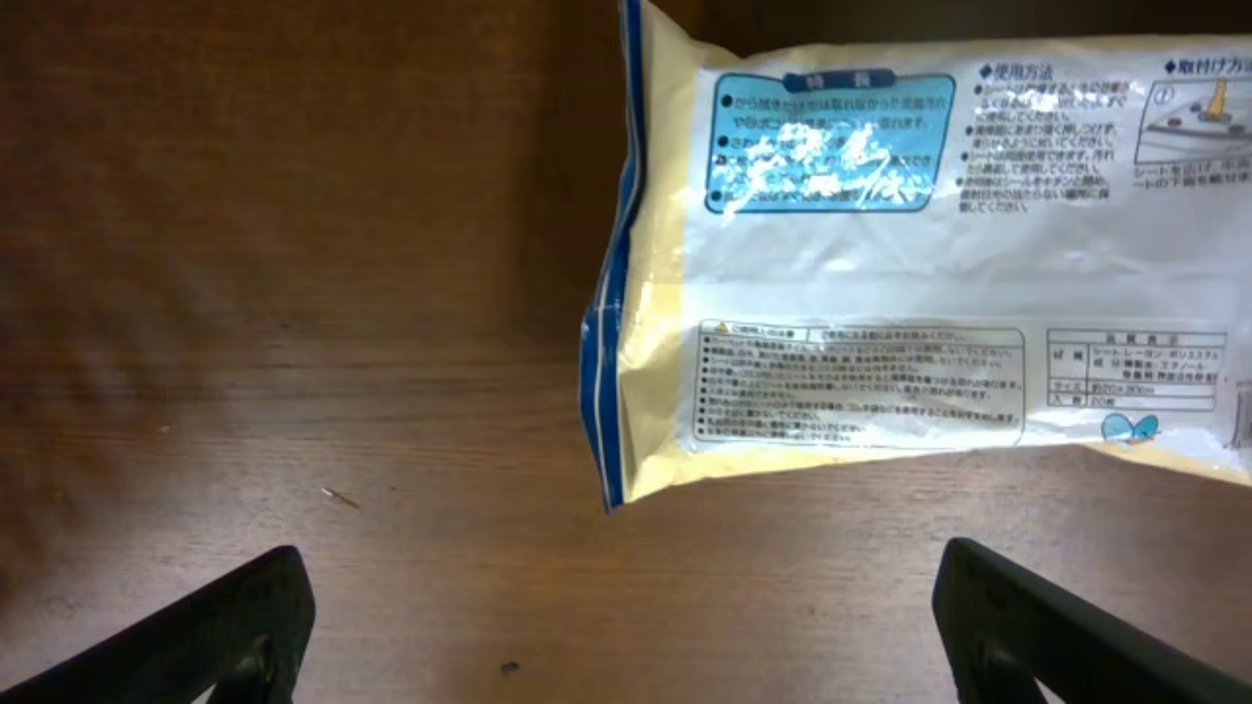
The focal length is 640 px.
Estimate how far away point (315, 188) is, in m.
0.196
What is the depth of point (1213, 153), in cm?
15.0
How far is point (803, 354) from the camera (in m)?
0.172
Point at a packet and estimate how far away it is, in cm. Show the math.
Position in the image: (928, 263)
Opposite edges: (916, 45), (916, 454)
Span in the image = 454 - 45 = 409 px
Physical span ≈ 10.3 cm
Depth = focal length * physical span / span in the image = 640 * 10.3 / 409 = 16.1 cm
